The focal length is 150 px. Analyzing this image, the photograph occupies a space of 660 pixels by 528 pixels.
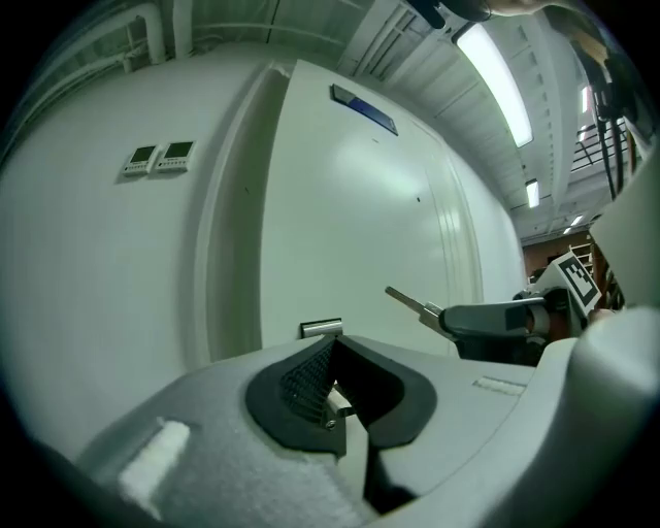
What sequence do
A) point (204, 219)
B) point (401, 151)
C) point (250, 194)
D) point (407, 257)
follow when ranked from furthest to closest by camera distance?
point (401, 151) → point (407, 257) → point (250, 194) → point (204, 219)

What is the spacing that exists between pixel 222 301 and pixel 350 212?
10.86 inches

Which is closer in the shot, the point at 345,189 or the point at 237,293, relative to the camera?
the point at 237,293

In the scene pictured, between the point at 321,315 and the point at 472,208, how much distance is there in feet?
3.64

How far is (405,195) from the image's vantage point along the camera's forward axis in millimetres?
392

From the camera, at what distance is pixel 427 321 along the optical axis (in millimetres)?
132

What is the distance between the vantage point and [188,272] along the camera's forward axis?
20.3 centimetres

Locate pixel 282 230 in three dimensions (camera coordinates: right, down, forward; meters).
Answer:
(-0.075, -0.045, 0.224)

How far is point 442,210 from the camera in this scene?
49.9cm

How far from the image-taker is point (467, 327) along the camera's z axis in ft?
0.33

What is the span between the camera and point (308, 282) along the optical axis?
0.759 ft

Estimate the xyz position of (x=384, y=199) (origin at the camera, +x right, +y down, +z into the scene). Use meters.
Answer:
(0.123, -0.144, 0.343)

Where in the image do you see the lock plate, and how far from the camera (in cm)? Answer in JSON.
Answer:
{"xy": [322, 328], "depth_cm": 21.9}

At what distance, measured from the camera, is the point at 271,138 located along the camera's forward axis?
0.25 metres

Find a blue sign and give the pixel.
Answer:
[364,110]

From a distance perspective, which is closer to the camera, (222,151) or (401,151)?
(222,151)

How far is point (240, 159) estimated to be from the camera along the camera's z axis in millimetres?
264

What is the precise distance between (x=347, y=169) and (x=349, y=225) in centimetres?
13.1

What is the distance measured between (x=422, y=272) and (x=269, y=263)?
14.37 inches
